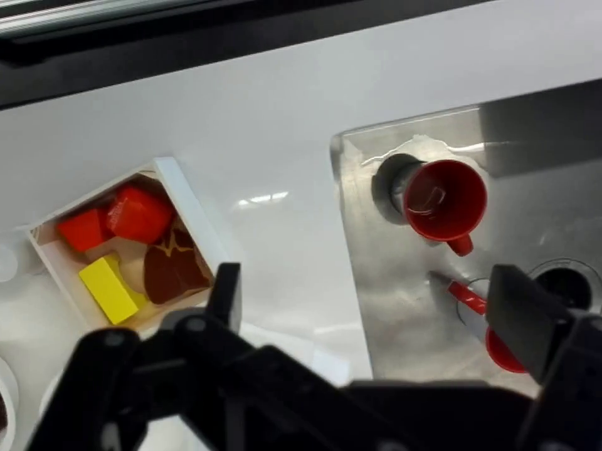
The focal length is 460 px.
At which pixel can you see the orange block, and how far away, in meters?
(85,230), 0.400 meters

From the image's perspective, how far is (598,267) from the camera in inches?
24.07

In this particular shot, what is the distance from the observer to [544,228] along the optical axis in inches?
23.65

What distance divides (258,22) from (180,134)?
137 millimetres

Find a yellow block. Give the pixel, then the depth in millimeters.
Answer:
[110, 290], 414 millimeters

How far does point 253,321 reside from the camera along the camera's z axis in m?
0.462

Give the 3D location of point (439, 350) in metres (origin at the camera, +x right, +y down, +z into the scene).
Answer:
(0.182, 0.165, 0.615)

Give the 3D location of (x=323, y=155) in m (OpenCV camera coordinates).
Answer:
(0.021, -0.066, 0.436)

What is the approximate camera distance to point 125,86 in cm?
42.5

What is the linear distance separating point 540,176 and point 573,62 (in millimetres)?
193

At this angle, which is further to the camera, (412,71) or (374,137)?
(374,137)

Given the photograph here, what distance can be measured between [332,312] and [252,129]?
0.642ft

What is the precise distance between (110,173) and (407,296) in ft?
1.281

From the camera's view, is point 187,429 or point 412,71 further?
point 187,429

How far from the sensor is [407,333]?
611 mm

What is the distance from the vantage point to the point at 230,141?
0.433 m

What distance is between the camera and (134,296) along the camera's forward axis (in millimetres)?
424

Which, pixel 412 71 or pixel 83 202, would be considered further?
pixel 412 71

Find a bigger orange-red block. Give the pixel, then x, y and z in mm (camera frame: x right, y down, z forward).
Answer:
(141, 213), at (-138, -10, 389)

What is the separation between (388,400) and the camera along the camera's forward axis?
92 millimetres
